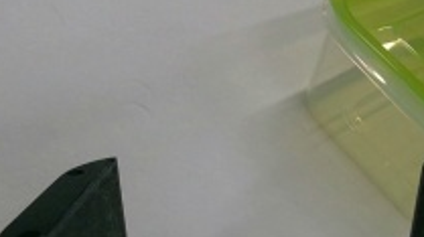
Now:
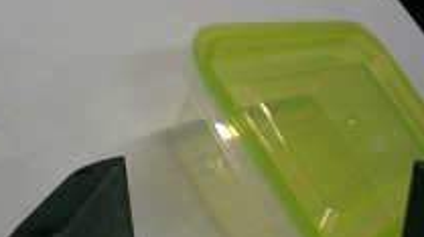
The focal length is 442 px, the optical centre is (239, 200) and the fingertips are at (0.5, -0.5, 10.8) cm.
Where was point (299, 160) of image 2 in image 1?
out of view
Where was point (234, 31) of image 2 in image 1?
out of view
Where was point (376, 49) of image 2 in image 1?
out of view
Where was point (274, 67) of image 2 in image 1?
[409, 4]
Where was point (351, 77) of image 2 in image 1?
out of view
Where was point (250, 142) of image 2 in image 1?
[407, 78]
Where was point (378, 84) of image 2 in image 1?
out of view
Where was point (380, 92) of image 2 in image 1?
out of view
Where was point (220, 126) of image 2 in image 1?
[372, 69]
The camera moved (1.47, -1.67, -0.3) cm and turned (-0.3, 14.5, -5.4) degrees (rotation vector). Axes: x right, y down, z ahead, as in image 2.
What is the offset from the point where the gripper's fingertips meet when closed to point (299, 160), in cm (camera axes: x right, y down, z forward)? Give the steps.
Match in image 1: out of view, so can't triangulate
Depth by eye ≈ 16.7 cm
Right of the camera = (x − centre x) × depth / focal length = (299 − 239) × 16.7 / 442 = 2.3 cm
Down from the camera = (y − centre y) × depth / focal length = (160 − 200) × 16.7 / 442 = -1.5 cm
Offset = (right, down, depth) − fingertips = (2.3, -1.5, 16.7) − (0.5, -0.5, 10.8) = (1.8, -1.0, 5.9) cm
Would closing now pinch that exact spot? no
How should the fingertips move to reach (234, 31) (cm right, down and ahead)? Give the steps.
Match in image 1: out of view, so can't triangulate
Depth by eye ≈ 17.3 cm
Right of the camera = (x − centre x) × depth / focal length = (234 − 239) × 17.3 / 442 = -0.2 cm
Down from the camera = (y − centre y) × depth / focal length = (31 − 200) × 17.3 / 442 = -6.6 cm
Offset = (right, down, depth) − fingertips = (-0.2, -6.6, 17.3) − (0.5, -0.5, 10.8) = (-0.7, -6.1, 6.5) cm
Would closing now pinch that exact spot? no
